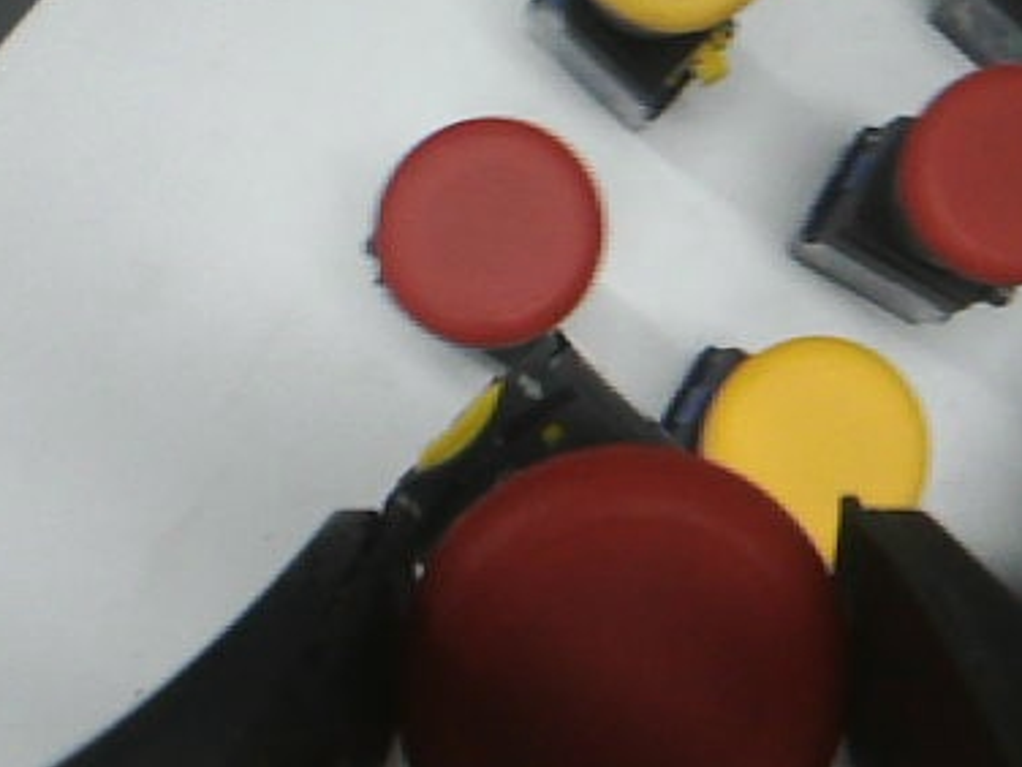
Operator: Determine whether the red button seen at <487, 246> is narrower than 2 cm.
Robot: no
Operator: What is the distance between the camera and the red button seen at <487, 246>? Answer in a sentence.
Robot: The depth of the red button seen at <487, 246> is 21.8 cm.
